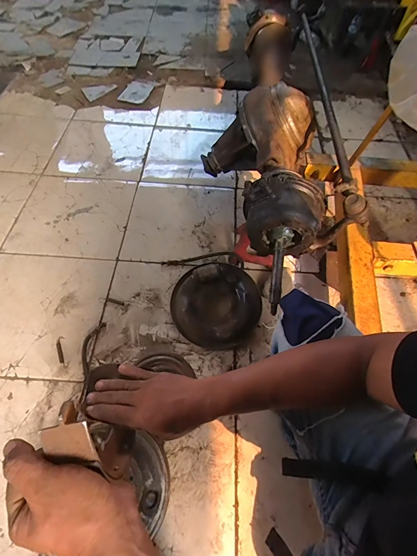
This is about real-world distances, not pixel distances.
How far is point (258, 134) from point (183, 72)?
3.594 ft

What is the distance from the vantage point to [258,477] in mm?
691

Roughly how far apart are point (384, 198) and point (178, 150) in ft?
2.915

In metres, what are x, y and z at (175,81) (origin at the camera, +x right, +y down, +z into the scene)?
(-0.177, -1.068, 1.596)

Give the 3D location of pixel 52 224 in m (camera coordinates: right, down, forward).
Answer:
(-0.569, -0.194, 1.070)

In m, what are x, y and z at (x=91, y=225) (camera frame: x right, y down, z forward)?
(-0.431, -0.193, 1.080)

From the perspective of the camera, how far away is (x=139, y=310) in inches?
35.97

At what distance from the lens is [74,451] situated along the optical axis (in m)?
0.245

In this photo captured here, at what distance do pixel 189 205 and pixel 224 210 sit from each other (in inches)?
5.45

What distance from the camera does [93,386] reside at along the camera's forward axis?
0.426 m

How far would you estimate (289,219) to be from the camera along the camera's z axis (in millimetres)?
626

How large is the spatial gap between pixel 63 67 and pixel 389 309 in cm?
198.0

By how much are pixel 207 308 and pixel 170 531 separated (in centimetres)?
53.7

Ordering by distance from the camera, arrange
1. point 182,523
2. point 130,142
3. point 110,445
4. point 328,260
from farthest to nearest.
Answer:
point 130,142
point 328,260
point 182,523
point 110,445

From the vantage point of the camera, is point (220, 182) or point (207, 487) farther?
point (220, 182)

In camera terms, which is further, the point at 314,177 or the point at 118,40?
the point at 118,40

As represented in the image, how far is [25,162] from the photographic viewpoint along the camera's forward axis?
1230 millimetres

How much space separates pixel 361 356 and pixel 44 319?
0.855 metres

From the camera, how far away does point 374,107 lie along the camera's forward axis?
4.698ft

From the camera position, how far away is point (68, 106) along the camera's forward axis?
4.680 ft

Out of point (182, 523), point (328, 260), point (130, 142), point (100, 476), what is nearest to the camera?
point (100, 476)

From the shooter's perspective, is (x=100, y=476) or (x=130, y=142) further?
(x=130, y=142)

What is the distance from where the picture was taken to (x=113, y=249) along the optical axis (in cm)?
102.3
